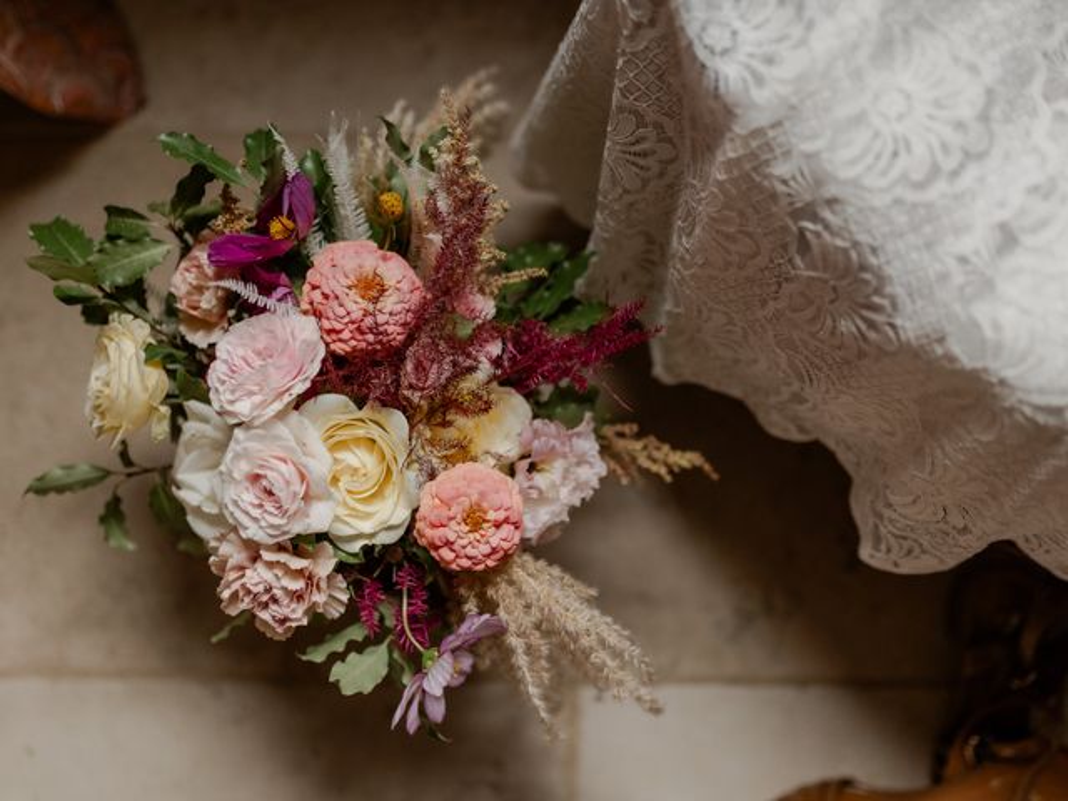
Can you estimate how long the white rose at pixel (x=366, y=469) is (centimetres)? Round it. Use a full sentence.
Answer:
In the real world, the longest dimension of the white rose at pixel (x=366, y=469) is about 8cm.
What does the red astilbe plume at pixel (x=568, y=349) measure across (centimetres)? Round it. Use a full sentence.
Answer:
Width-wise, the red astilbe plume at pixel (x=568, y=349) comes in at 4cm.
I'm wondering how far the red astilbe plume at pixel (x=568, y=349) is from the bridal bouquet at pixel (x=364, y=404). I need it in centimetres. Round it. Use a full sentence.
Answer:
The vector from the bridal bouquet at pixel (x=364, y=404) to the red astilbe plume at pixel (x=568, y=349) has a length of 11cm.
